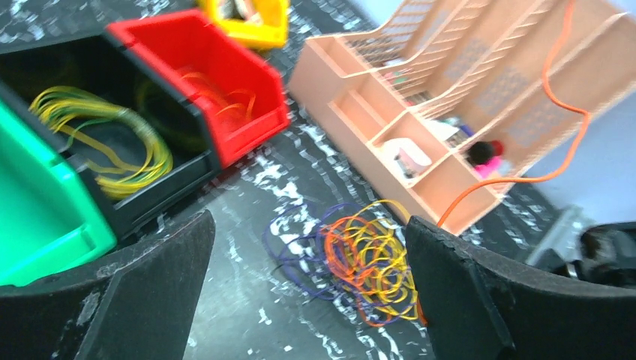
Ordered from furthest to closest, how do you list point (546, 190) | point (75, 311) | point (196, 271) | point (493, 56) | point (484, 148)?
1. point (546, 190)
2. point (484, 148)
3. point (493, 56)
4. point (196, 271)
5. point (75, 311)

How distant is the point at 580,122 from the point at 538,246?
20.3cm

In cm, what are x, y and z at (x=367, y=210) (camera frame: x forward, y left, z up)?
(42.6, -7.3, -3.6)

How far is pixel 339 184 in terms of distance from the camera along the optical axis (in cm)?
43.3

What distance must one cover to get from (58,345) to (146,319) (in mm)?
32

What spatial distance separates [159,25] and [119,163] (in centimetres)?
16.7

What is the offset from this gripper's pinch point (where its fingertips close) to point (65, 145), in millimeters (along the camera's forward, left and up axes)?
(85, 178, 46)

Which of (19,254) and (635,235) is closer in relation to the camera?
(19,254)

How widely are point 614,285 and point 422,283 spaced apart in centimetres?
38.0

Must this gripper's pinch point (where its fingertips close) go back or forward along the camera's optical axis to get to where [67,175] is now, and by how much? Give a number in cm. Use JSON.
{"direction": "forward", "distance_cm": 7.6}

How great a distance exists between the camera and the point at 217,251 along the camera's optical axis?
318mm

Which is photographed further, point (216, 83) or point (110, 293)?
point (216, 83)

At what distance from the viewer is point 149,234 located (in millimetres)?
302

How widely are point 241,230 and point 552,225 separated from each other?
562 millimetres

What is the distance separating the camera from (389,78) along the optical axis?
0.530 metres

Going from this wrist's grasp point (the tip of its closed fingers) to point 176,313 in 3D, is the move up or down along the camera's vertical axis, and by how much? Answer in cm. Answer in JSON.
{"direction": "down", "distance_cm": 2.7}

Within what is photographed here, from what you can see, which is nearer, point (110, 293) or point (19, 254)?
point (110, 293)

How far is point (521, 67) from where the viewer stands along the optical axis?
0.544m

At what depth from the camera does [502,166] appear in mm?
589

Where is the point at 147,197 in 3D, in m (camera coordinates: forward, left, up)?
(0.278, 0.142, -0.013)

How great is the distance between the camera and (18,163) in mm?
256

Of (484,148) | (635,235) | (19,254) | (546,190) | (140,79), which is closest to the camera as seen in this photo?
(19,254)

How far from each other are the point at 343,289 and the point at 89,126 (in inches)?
12.52

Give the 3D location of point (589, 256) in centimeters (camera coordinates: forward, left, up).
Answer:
(38.1, -33.1, -8.8)

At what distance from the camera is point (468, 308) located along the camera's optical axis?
3.53 inches

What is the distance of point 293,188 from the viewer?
40.0 centimetres

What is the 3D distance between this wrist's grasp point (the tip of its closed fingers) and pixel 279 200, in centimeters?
23.5
